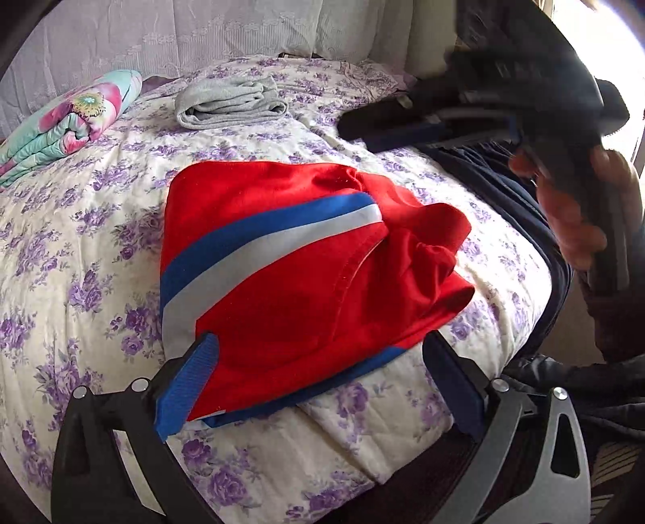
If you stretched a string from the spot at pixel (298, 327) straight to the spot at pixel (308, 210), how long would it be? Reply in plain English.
I'd say 7.6 centimeters.

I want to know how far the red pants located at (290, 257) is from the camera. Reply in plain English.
13.5 centimeters or so.

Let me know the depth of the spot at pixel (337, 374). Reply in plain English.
Its depth is about 12.6 centimeters.

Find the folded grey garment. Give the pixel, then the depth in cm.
(231, 102), 36.2 centimeters

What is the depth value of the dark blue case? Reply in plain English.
I can't answer that: there isn't a dark blue case in the photo.

